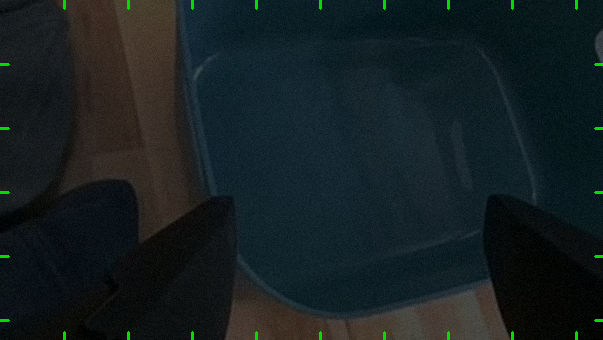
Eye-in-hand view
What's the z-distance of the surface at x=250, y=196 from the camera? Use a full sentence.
Looking through the camera, the surface at x=250, y=196 is about 0.350 meters away.

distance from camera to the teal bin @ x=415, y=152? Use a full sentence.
Seen from the camera, the teal bin @ x=415, y=152 lies at a depth of 0.396 meters.

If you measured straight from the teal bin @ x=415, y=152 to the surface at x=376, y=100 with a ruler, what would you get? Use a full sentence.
A string stretched from the teal bin @ x=415, y=152 to the surface at x=376, y=100 would measure 0.043 meters.

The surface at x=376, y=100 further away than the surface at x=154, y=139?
Yes.

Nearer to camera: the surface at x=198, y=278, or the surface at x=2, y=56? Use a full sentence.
Looking at the surface at x=198, y=278 and the surface at x=2, y=56, the camera sits closer to the surface at x=198, y=278.

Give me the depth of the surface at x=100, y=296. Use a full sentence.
The camera's distance to the surface at x=100, y=296 comes out to 0.069 meters.

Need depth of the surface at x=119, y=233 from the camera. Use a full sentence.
Along the camera's viewing axis, the surface at x=119, y=233 is 0.286 meters out.

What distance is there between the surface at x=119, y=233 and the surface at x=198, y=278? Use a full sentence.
The 3D distance between the surface at x=119, y=233 and the surface at x=198, y=278 comes to 0.217 meters.

